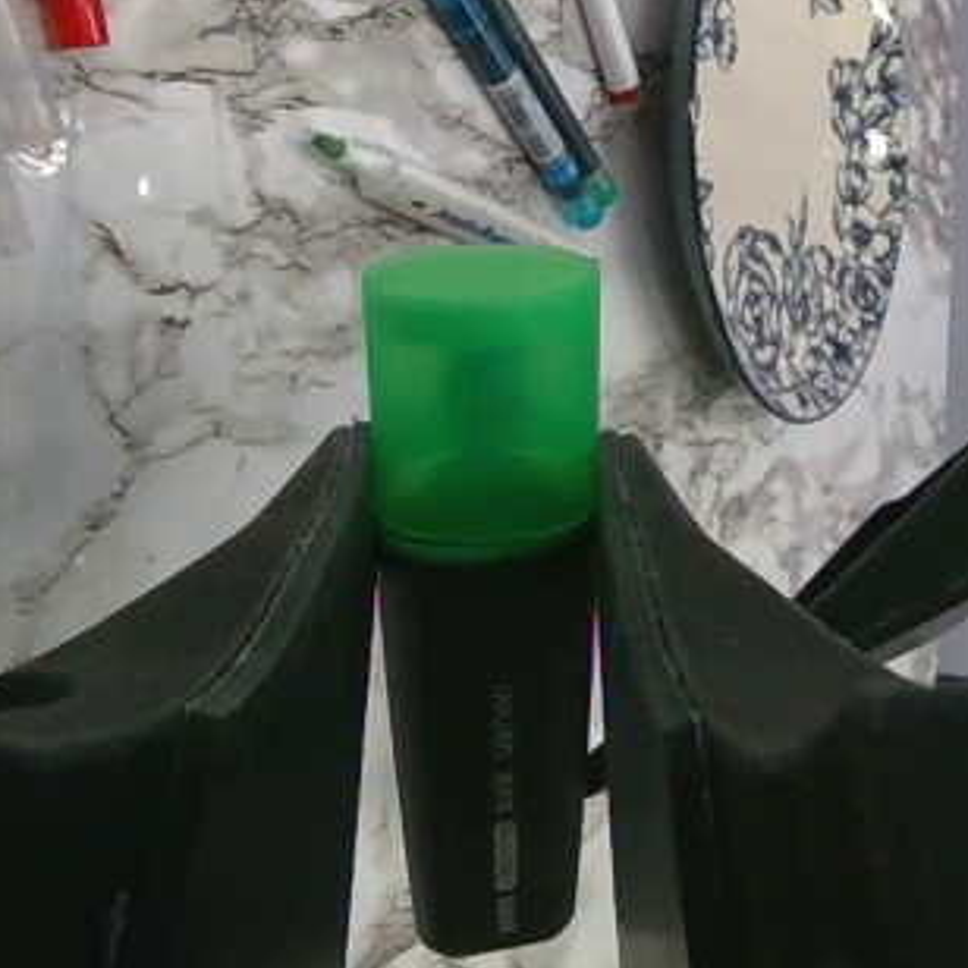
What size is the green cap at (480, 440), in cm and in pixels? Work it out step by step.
Real span ≈ 3.5 cm
Opposite edges: (480, 246), (480, 561)
Span in pixels = 561 - 246 = 315 px
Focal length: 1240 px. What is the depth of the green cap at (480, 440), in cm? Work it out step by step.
Distance = focal length × real span / span in pixels = 1240 × 3.5 / 315 = 13.8 cm
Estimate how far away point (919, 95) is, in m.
0.646
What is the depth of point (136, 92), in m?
0.227
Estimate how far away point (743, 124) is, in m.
0.433
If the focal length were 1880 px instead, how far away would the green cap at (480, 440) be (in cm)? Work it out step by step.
Distance = focal length × real span / span in pixels = 1880 × 3.5 / 315 = 20.9 cm
